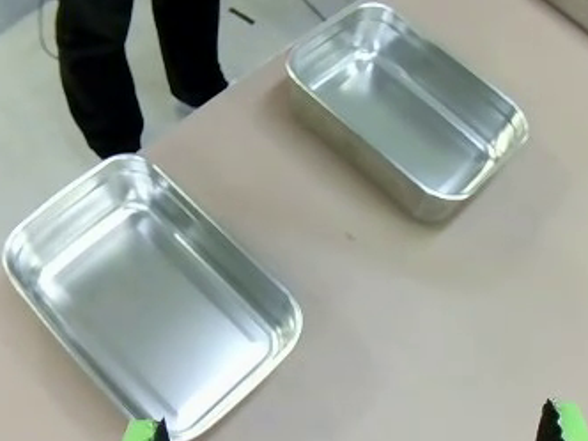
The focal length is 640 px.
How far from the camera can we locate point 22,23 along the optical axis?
68.85 inches

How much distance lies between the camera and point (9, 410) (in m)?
0.39

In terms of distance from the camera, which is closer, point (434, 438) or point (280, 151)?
point (434, 438)

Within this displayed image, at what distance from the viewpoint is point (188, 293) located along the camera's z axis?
441 millimetres

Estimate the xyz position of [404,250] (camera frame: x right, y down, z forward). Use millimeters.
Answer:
(86, 23, 492)

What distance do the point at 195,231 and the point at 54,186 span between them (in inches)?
47.34

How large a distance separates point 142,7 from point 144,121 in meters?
0.52

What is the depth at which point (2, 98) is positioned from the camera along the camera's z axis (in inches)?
63.78

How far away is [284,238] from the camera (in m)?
0.48

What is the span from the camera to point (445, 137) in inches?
21.16

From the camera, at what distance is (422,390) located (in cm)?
44.1

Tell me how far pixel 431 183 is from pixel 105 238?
260 mm

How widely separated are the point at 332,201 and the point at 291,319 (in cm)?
13.0

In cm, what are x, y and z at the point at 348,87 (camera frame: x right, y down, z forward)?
(4.6, -11.6, 54.9)

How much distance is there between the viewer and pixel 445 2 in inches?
24.93

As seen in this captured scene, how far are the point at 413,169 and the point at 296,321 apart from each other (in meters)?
0.19

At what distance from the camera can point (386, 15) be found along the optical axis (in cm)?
53.6

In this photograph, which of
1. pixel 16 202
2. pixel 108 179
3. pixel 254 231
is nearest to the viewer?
pixel 108 179

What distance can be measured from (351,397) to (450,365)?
79 mm

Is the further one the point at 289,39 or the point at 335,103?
the point at 289,39

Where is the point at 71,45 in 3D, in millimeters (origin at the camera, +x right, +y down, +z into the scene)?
(-416, -332, 1131)

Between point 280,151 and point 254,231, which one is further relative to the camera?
point 280,151

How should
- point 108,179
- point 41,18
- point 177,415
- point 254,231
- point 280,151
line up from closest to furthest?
point 177,415 < point 108,179 < point 254,231 < point 280,151 < point 41,18
